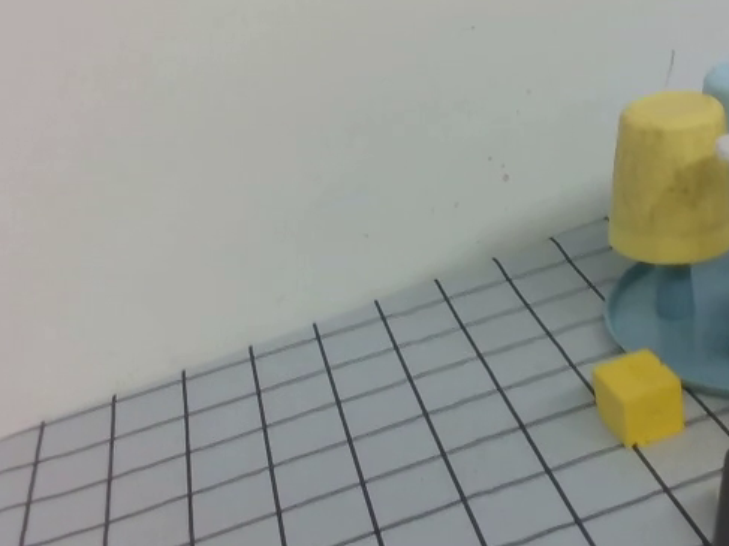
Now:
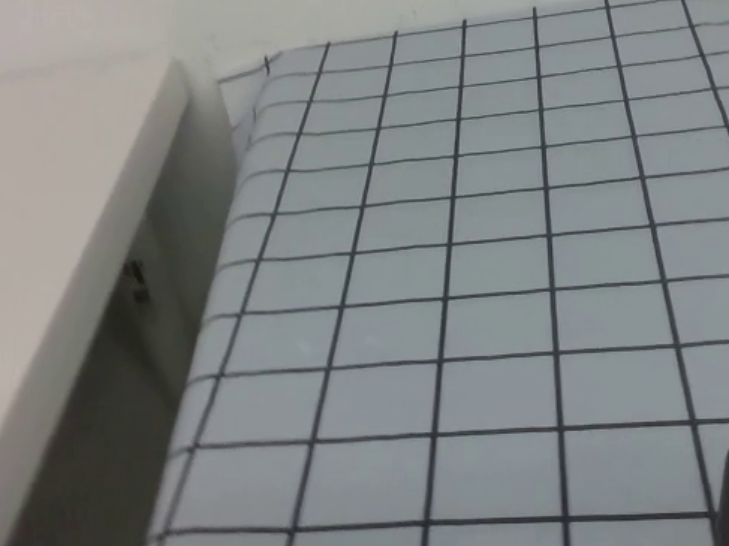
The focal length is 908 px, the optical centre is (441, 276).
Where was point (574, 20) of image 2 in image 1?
[289, 355]
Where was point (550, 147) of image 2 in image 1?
[285, 511]
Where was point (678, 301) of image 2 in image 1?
out of view
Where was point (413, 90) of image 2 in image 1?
[139, 466]
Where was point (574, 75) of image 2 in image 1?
[297, 420]
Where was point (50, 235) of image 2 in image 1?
out of view
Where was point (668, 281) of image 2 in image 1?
out of view
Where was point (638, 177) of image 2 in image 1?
[373, 531]
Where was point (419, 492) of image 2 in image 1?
out of view
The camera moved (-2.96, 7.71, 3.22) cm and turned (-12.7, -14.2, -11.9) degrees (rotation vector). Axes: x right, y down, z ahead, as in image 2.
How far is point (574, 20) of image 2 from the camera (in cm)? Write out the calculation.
In image 1: (289, 355)
Lens distortion: small
With the camera's turn undone = (289, 355) rotated by (12.7, 14.2, 11.9) degrees = (523, 144)
Parallax in y = 144 - 20 = 124 px
Pixels from centre = 144 - 276 = -132 px
Depth = (focal length · move down - pixels from centre · move ahead) / parallax = (908 · 7.71 - (-132) · 3.22) / 124 = (7000.68 - (-425.04)) / 124 = 7425.72 / 124 = 59.9 cm
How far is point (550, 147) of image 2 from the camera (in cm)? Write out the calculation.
In image 1: (285, 511)
Lens distortion: small
With the camera's turn undone = (285, 511) rotated by (12.7, 14.2, 11.9) degrees = (490, 291)
Parallax in y = 291 - 147 = 144 px
Pixels from centre = 291 - 276 = 15 px
Depth = (focal length · move down - pixels from centre · move ahead) / parallax = (908 · 7.71 - 15 · 3.22) / 144 = (7000.68 - 48.3) / 144 = 6952.38 / 144 = 48.3 cm
